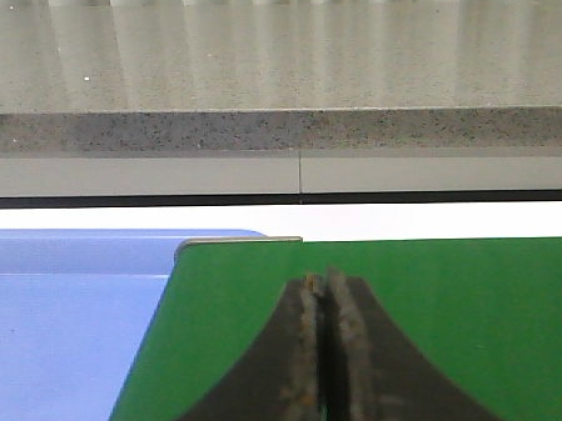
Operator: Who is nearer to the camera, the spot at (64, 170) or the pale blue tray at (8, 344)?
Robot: the pale blue tray at (8, 344)
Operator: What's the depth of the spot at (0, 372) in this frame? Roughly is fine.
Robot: 39 cm
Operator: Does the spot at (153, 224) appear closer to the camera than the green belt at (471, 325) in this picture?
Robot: nope
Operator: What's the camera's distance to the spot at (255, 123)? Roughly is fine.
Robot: 53 cm
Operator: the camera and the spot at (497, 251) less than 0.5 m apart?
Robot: yep
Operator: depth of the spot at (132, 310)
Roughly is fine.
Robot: 43 cm
